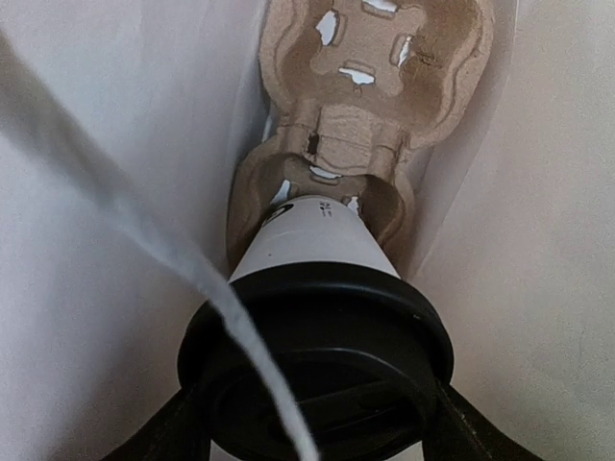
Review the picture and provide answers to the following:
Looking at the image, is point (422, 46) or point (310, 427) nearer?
point (310, 427)

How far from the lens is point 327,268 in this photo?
80 mm

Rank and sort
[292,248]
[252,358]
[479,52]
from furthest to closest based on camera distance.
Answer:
[479,52] → [292,248] → [252,358]

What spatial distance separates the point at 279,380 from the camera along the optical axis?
72mm

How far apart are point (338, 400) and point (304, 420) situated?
13 millimetres

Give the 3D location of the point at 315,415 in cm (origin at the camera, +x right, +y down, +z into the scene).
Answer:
(0.1, 5.2, 8.0)

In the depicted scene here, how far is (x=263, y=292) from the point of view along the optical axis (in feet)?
0.25

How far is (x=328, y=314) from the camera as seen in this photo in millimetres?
75

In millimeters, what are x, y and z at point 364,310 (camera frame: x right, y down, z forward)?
(13, 20, 77)

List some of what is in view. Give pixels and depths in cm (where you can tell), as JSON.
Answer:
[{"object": "white bag string", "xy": [144, 230]}, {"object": "cardboard cup carrier", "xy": [370, 67], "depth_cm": 16.5}, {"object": "takeout coffee", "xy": [309, 252]}, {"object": "black lid", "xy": [317, 346], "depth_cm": 6.8}]

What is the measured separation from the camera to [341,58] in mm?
165

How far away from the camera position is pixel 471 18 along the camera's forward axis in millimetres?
139

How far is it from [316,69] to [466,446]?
0.593ft

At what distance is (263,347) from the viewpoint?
0.07 m

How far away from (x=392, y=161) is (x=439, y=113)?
0.04 m

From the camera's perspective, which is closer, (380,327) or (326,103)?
(380,327)

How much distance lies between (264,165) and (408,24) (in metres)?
0.12

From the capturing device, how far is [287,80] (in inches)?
6.58
